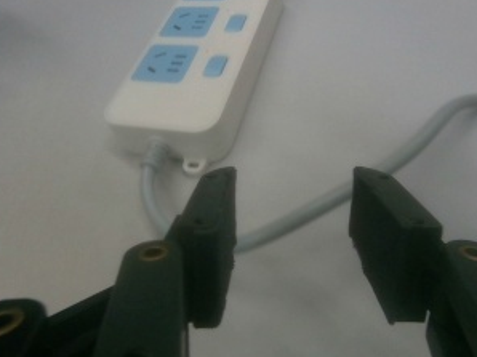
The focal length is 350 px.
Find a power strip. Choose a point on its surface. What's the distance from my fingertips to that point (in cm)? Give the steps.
Where the fingertips would meet: pixel (291, 191), depth ≈ 11.2 cm
Power strip: pixel (183, 95), depth ≈ 19.5 cm
Ahead = object depth − fingertip depth = 19.5 − 11.2 = 8.3 cm
Right of the fingertips ≈ -5.4 cm
Down from the fingertips ≈ -4.9 cm
Total distance = √(ahead² + right² + down²) = √(8.3² + (-5.4)² + (-4.9)²) = 11.0 cm
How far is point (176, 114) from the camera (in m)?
0.187
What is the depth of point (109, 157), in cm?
21.5
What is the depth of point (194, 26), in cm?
23.0
